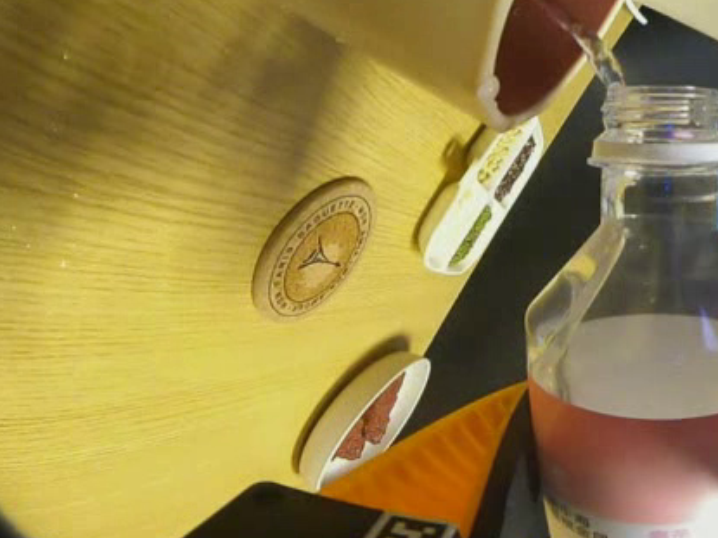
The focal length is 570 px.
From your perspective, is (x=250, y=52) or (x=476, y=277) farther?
(x=476, y=277)

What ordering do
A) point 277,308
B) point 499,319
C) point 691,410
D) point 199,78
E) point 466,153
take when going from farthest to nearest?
1. point 499,319
2. point 466,153
3. point 277,308
4. point 199,78
5. point 691,410

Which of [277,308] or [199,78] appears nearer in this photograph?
[199,78]

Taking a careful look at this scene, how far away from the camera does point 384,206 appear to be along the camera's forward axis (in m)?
0.284

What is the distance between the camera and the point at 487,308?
734mm

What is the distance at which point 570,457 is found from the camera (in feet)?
0.369

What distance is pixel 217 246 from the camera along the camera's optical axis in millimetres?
212

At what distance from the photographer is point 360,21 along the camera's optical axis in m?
0.110

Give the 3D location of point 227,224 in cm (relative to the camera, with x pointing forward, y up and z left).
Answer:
(20.9, 1.5, 5.0)

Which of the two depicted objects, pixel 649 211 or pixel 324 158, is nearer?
pixel 649 211

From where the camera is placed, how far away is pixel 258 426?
0.336m

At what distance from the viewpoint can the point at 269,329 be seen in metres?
0.281

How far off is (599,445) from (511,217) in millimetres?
633

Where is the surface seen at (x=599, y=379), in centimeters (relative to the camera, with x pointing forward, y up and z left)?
(10.2, -2.6, -4.4)

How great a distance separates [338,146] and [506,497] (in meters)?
0.169

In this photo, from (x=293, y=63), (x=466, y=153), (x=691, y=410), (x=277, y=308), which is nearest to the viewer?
(x=691, y=410)

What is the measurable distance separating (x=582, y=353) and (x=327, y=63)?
0.148 m

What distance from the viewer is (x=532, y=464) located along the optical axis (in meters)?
0.125

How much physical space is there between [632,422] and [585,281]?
35 mm

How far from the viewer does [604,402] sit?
0.102 metres

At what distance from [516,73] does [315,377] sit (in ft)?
0.968

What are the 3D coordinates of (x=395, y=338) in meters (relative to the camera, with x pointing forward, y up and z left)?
(0.463, -0.062, -0.026)

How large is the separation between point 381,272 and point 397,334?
0.432ft
